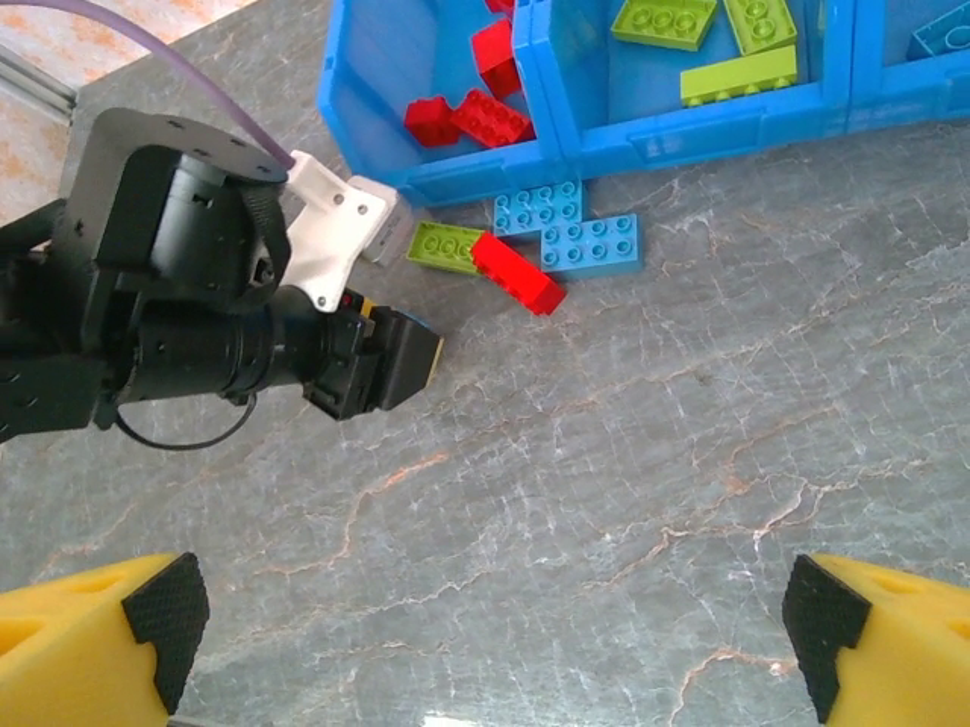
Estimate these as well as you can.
If the gripper's shell got scuffed by the yellow-green brick @ x=773, y=68, which side, right or left in the camera's view, would the scuff most likely be on?
A) left B) right
-> B)
If you flipped this picture across its vertical axis, on which side of the yellow-green brick @ x=773, y=68 would the red plastic block @ x=500, y=264 be: right or left?
A) left B) right
-> B)
